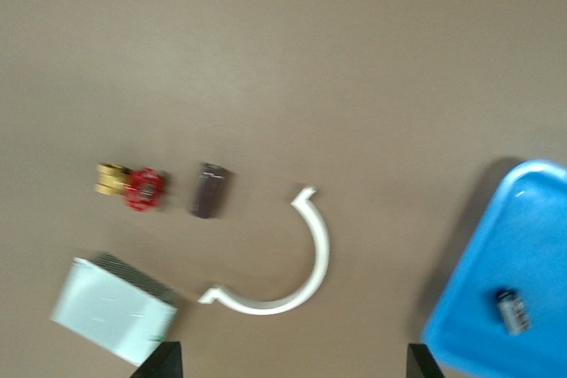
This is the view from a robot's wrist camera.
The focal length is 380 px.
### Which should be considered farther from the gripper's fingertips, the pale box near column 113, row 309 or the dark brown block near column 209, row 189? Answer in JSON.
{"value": "pale box"}

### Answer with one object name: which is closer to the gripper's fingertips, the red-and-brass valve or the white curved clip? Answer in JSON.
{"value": "white curved clip"}

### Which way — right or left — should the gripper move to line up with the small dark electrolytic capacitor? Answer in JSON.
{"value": "right"}

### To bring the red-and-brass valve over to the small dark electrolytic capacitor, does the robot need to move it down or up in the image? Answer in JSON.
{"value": "down"}

